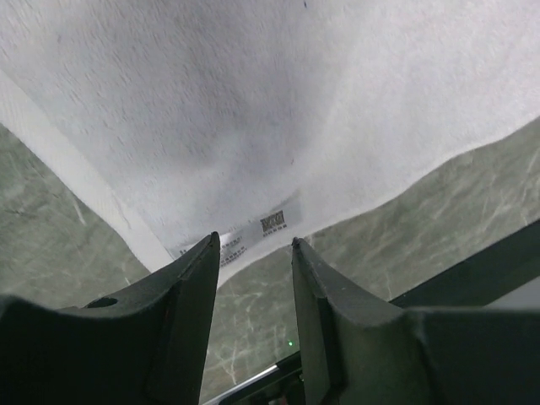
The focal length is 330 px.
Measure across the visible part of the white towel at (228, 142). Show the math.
Real size: about 29.0 cm
Edges: (24, 142), (491, 142)
Size in the image = 491 - 24 = 467 px
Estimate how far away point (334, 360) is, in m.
0.064
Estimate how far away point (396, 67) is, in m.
0.182
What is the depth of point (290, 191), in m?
0.212
